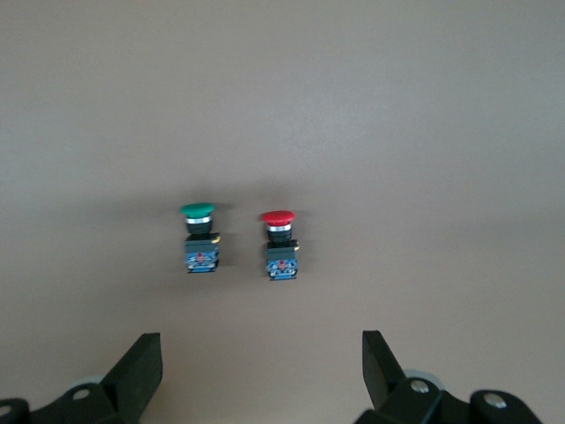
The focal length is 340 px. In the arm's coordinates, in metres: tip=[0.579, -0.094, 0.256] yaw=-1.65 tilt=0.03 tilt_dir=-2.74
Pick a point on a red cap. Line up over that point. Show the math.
Red cap: pixel (277, 218)
Going straight down, the gripper lands at: (270, 235)
Error right in the image ≈ 0.009 m
Error up in the image ≈ 0.021 m
Image right, in the arm's axes = (cos(yaw), sin(yaw)) = (cos(-1.65), sin(-1.65)) = (-0.079, -0.997)
Image up, in the arm's axes = (-sin(yaw), cos(yaw)) = (0.997, -0.079)
Move = error right × image right + error up × image up = 0.009 × (-0.079, -0.997) + 0.021 × (0.997, -0.079) = (0.020, -0.011) m
New position = tip + move = (0.579, -0.094) + (0.020, -0.011) = (0.599, -0.105) m
Length of the move = √(0.020² + (-0.011)²) = 0.023 m
Lined up before moving (within 0.02 m)? 0.023 ≥ 0.02, so no
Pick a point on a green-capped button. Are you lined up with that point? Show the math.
Green-capped button: pixel (195, 211)
Going straight down, the gripper lands at: (270, 235)
Error right in the image ≈ -0.084 m
Error up in the image ≈ 0.030 m
Image right, in the arm's axes = (cos(yaw), sin(yaw)) = (cos(-1.65), sin(-1.65)) = (-0.079, -0.997)
Image up, in the arm's axes = (-sin(yaw), cos(yaw)) = (0.997, -0.079)
Move = error right × image right + error up × image up = -0.084 × (-0.079, -0.997) + 0.030 × (0.997, -0.079) = (0.037, 0.081) m
New position = tip + move = (0.579, -0.094) + (0.037, 0.081) = (0.616, -0.013) m
Length of the move = √(0.037² + 0.081²) = 0.089 m
Lined up (within 0.02 m)? 0.089 ≥ 0.02, so no
